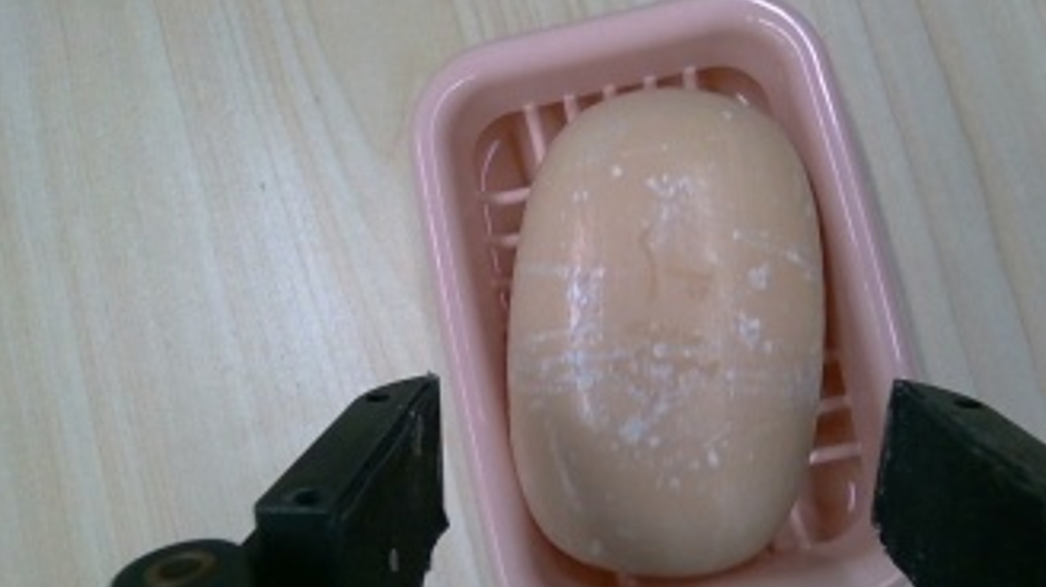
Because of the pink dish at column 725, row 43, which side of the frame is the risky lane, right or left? right
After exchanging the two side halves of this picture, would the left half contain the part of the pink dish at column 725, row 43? yes
